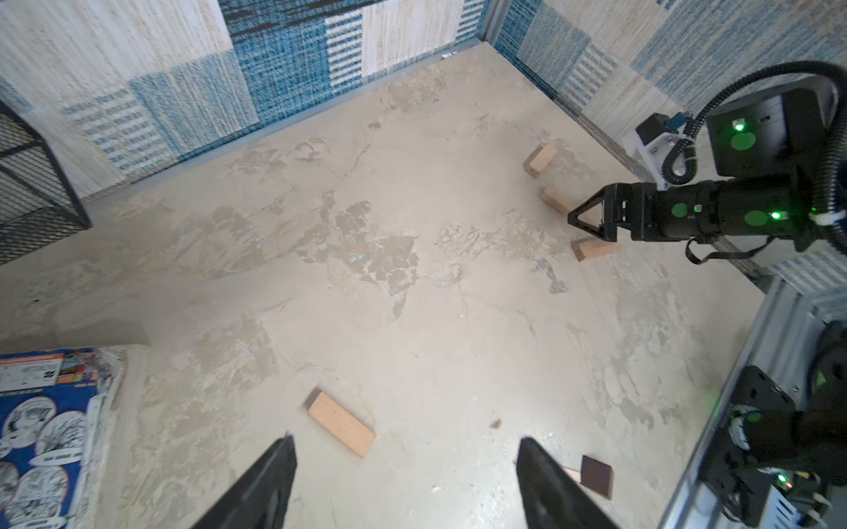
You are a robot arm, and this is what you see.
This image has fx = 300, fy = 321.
Checking: how far is the pale bar seen at (342,423) from my camera right now?
Answer: Approx. 31.8 cm.
What is the lateral distance, with direction, from the gripper tips to the pale bar seen at (342,423)?
Answer: 6.7 cm left.
